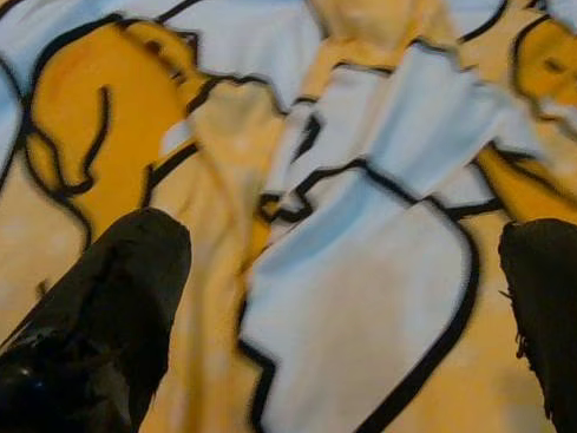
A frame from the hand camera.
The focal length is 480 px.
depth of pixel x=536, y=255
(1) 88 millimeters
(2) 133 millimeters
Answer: 1
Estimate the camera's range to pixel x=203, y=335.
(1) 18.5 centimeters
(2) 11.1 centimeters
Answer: 1
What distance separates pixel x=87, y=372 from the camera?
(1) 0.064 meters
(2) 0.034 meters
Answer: 1
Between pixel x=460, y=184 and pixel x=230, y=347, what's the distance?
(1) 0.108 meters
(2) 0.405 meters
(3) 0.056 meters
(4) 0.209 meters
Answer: 1
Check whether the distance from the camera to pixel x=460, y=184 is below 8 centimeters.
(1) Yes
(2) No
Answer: 2
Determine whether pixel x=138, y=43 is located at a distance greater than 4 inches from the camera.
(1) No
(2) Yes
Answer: 2
